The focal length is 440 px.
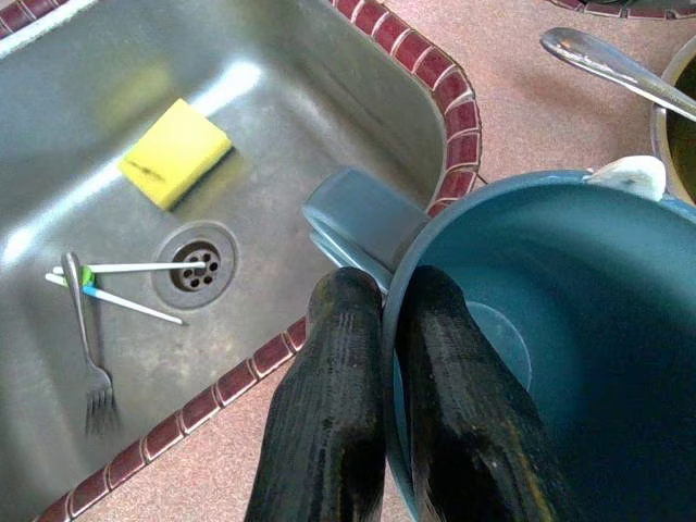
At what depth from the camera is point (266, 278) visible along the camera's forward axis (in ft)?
1.268

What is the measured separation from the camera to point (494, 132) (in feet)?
0.686

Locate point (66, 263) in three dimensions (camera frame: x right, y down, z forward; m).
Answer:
(-0.276, 0.004, 0.421)

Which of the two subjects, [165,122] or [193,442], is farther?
[165,122]

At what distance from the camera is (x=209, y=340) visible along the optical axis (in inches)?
14.89

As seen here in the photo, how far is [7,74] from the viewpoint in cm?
32.3

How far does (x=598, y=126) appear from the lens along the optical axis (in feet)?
0.647

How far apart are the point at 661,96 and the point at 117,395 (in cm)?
42.4

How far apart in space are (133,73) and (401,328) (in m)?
0.400

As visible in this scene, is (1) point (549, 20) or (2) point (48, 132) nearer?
(1) point (549, 20)

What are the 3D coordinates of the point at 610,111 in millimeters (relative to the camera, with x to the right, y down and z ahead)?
(119, -68, 198)

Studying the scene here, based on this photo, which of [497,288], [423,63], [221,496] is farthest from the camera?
[423,63]

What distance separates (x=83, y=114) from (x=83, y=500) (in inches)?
12.57

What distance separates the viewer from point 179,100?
0.418 meters

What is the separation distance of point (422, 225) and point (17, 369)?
422 millimetres

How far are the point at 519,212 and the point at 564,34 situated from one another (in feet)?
0.427

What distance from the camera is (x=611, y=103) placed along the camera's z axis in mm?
200

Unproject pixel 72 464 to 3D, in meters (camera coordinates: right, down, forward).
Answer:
(-0.227, 0.167, 0.353)

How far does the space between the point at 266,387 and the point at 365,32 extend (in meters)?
0.213

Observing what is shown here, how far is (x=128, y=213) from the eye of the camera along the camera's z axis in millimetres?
428

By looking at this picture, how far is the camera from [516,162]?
0.201 meters

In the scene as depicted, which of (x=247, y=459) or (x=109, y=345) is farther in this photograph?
(x=109, y=345)

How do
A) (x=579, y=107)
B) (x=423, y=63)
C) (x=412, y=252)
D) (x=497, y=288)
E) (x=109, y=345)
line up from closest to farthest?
1. (x=412, y=252)
2. (x=497, y=288)
3. (x=579, y=107)
4. (x=423, y=63)
5. (x=109, y=345)
